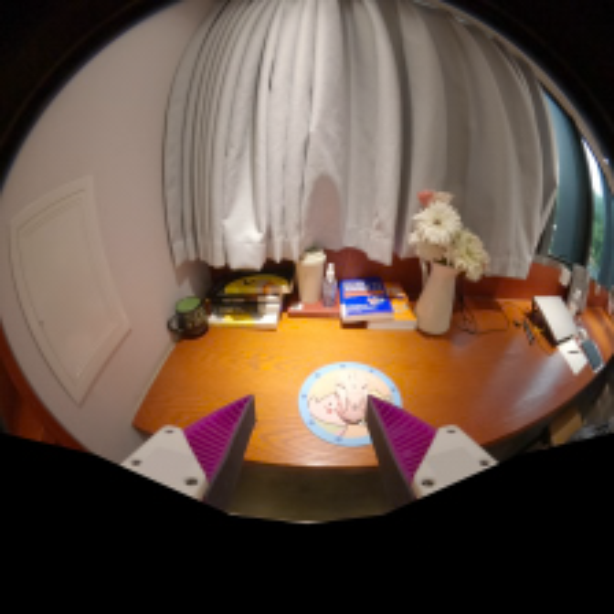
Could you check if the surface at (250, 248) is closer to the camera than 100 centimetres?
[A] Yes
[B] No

[A]

